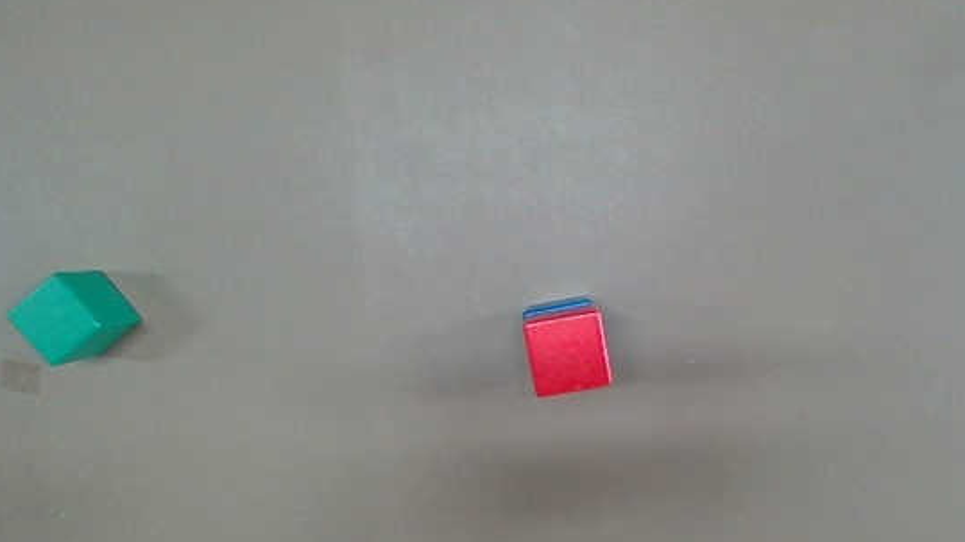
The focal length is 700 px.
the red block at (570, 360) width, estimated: 50 mm.
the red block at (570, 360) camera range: 445 mm.
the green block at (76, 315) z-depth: 489 mm.
